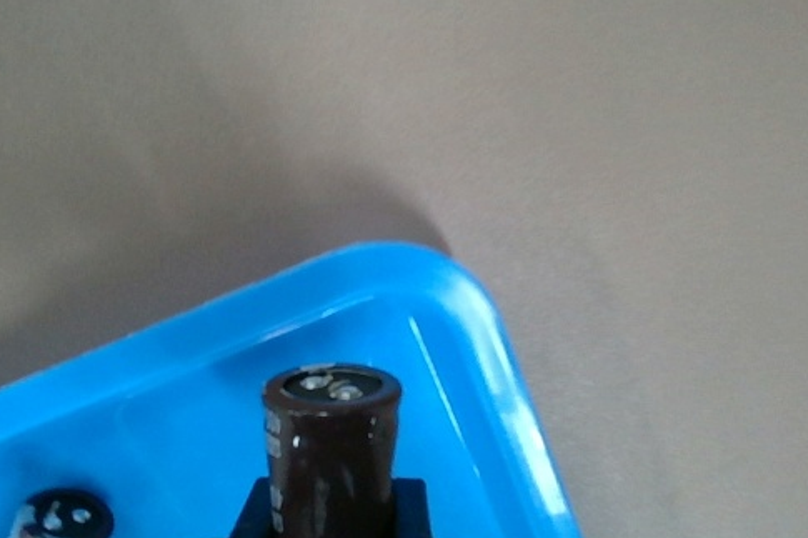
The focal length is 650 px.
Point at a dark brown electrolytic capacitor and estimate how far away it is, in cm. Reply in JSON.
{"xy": [327, 532], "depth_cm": 13.1}
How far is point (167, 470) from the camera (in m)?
0.222
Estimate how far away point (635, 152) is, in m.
0.204
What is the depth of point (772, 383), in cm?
22.9
